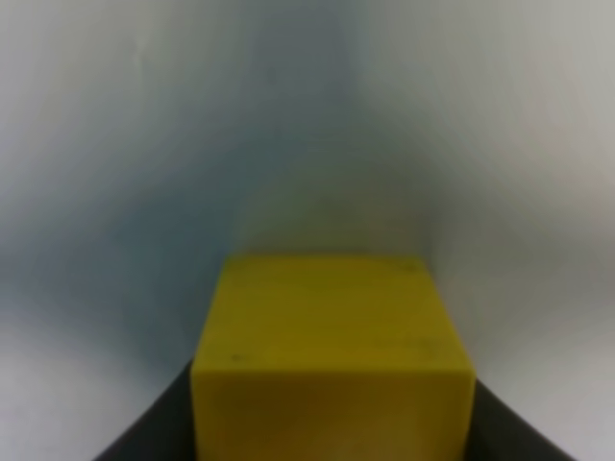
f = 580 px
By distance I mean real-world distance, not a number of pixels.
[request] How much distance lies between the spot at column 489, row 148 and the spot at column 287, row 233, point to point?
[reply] about 4.9 cm
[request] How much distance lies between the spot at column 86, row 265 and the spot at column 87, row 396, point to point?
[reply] about 3.9 cm
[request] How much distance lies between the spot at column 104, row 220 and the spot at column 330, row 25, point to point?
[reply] about 6.6 cm
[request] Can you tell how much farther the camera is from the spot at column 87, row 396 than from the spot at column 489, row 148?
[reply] about 2.6 cm
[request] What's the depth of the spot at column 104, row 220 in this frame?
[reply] about 13.4 cm
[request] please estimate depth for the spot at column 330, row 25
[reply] about 11.8 cm
